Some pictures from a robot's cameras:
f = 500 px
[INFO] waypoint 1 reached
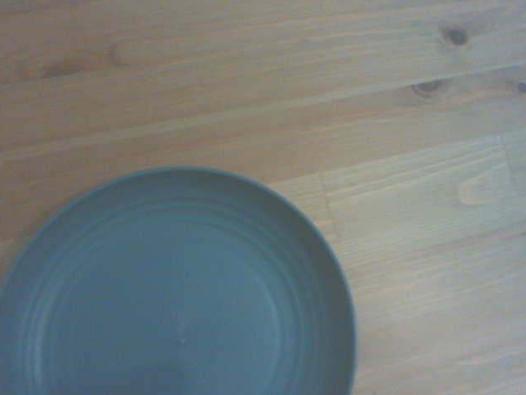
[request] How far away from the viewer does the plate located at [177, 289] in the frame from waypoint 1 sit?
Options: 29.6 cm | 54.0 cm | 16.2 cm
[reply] 29.6 cm
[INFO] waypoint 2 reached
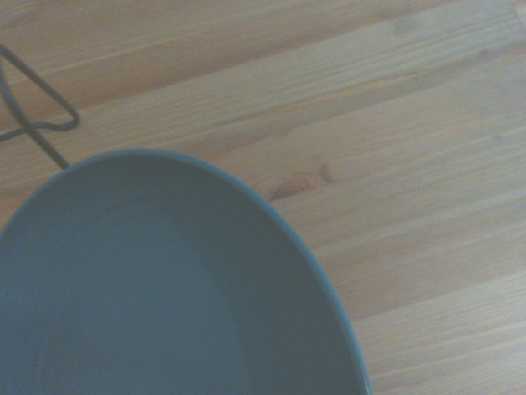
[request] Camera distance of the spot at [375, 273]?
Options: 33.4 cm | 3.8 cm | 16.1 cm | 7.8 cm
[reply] 33.4 cm
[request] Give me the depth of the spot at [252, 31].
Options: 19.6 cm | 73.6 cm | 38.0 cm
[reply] 38.0 cm
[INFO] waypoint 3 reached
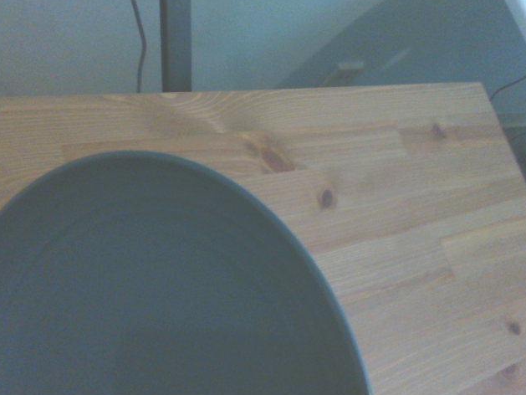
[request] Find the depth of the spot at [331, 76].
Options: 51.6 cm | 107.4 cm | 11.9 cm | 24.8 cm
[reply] 107.4 cm
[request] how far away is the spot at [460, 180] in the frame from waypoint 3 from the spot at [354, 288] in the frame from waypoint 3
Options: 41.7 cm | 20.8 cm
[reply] 20.8 cm
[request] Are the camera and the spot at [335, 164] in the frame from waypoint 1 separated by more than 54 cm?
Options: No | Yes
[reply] No
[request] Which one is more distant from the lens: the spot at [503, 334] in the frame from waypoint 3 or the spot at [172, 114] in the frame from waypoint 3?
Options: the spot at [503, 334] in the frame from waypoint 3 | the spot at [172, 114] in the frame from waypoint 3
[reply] the spot at [503, 334] in the frame from waypoint 3
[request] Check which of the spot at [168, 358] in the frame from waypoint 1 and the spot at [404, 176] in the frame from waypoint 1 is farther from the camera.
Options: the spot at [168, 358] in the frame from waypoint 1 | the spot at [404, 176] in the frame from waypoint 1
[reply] the spot at [404, 176] in the frame from waypoint 1
